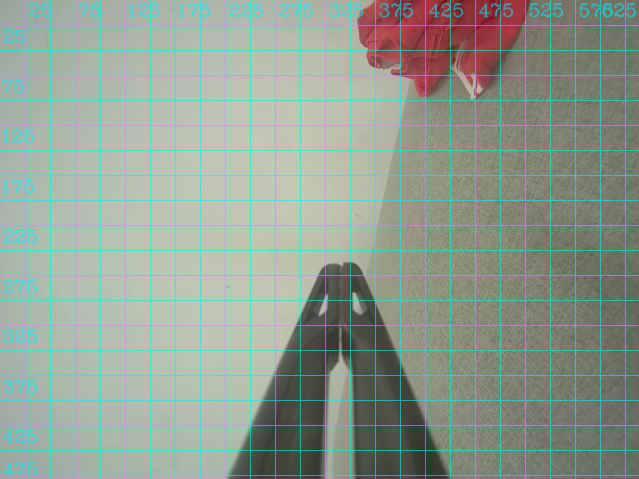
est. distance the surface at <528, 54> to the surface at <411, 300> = 21 cm.
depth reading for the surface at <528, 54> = 19 cm.
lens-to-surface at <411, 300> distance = 30 cm.
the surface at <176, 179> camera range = 62 cm.
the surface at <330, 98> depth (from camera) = 57 cm.
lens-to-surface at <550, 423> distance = 14 cm.
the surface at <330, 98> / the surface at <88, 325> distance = 64 cm.
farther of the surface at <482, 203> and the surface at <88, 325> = The surface at <88, 325>.
